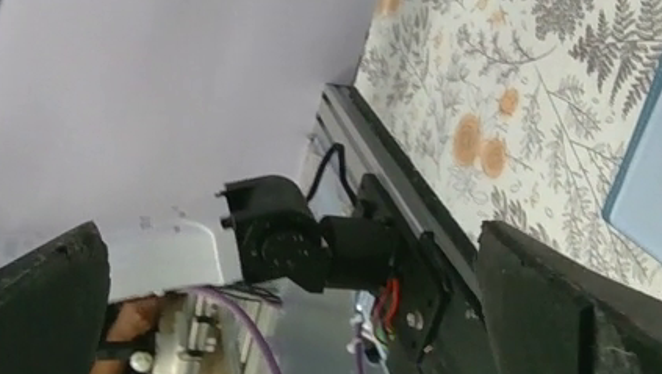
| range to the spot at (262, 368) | 982 millimetres |
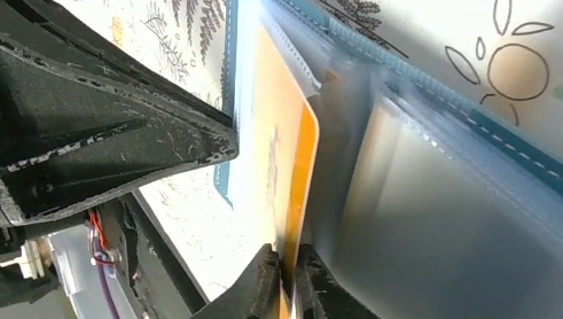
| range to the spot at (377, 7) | 123 millimetres |
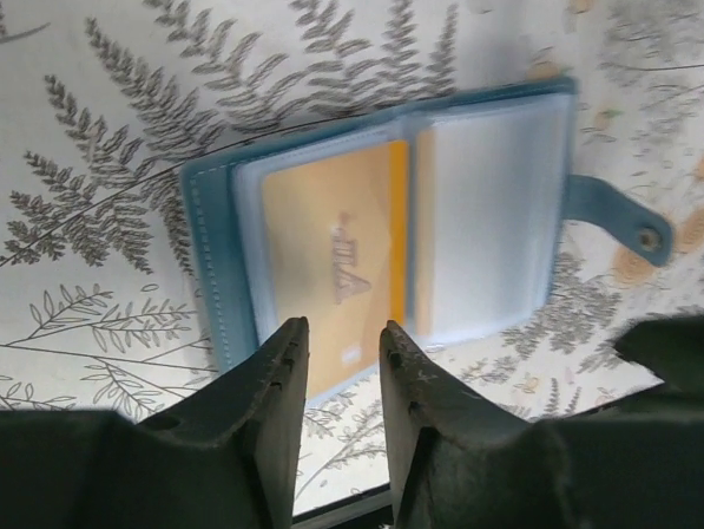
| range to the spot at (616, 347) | 156 millimetres |
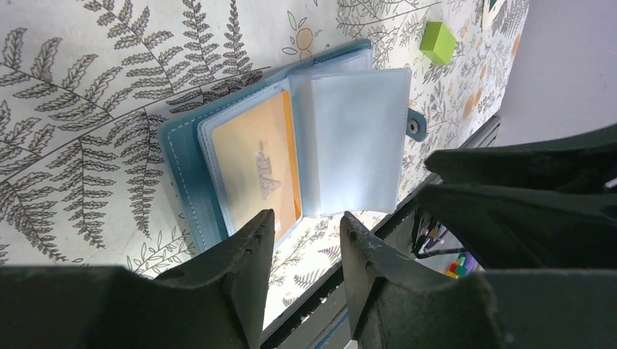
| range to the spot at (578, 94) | 569 millimetres |
